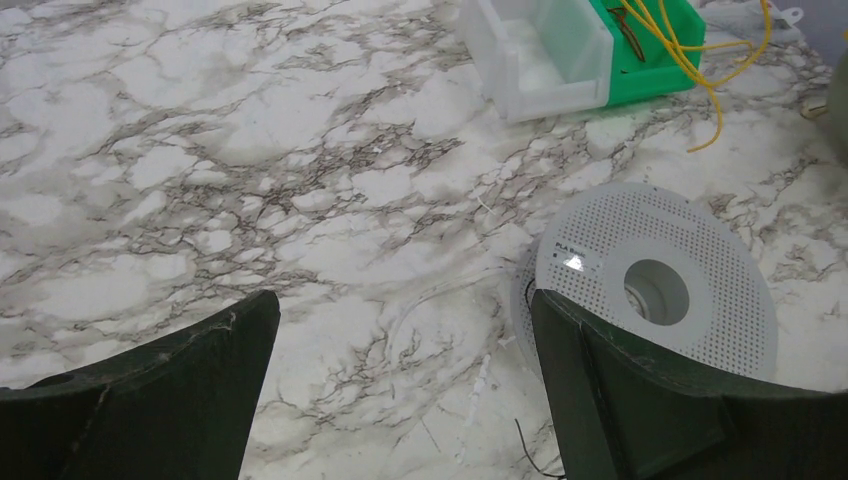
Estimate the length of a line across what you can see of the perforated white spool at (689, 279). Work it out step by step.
True span ~ 19.1 cm
Edges: (554, 218), (774, 317)
Span in the image = sqrt((774 - 554)**2 + (317 - 218)**2) = 241 px
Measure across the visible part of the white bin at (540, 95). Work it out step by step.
True span ~ 14.4 cm
Edges: (474, 61), (611, 61)
Span in the image = 611 - 474 = 137 px
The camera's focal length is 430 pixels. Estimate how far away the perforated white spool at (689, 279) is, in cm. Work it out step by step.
Distance = focal length * true span / span in the image = 430 * 19.1 / 241 = 34.1 cm
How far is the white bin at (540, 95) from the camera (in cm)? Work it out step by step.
Distance = focal length * true span / span in the image = 430 * 14.4 / 137 = 45.2 cm
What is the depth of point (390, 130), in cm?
45.0
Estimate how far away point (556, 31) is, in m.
0.505
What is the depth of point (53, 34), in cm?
44.6
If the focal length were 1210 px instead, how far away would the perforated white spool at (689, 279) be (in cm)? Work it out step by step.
Distance = focal length * true span / span in the image = 1210 * 19.1 / 241 = 95.9 cm
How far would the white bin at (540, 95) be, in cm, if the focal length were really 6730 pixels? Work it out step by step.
Distance = focal length * true span / span in the image = 6730 * 14.4 / 137 = 707.4 cm
